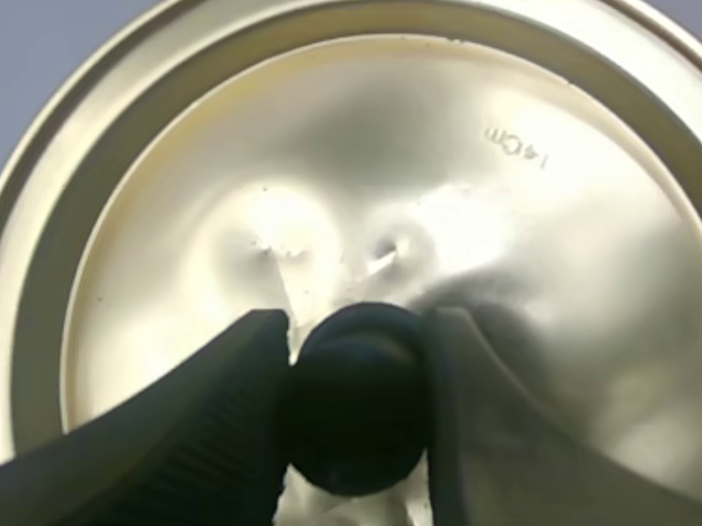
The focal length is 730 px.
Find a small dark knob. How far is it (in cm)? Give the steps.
Pixel: (356, 394)
Endpoints: (355, 306), (355, 496)
Size in pixels = 496 - 306 = 190 px
True size ≈ 3.1 cm
Depth = focal length × true size / size in pixels = 730 × 3.1 / 190 = 11.9 cm
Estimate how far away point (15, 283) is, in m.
0.146
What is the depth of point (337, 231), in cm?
14.8
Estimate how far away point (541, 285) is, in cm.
14.2
